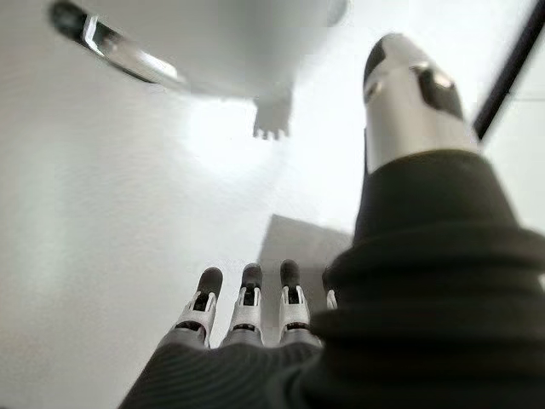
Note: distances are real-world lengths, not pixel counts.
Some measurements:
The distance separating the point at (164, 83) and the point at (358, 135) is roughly 48.1 centimetres.
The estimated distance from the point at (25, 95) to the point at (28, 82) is 3.0 centimetres.
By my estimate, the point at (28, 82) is 55.8 centimetres from the camera.
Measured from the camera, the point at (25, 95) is 56.6 centimetres away.
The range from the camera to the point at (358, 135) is 67.1 centimetres.
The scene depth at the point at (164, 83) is 58.4 centimetres.
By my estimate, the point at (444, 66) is 63.7 centimetres from the camera.
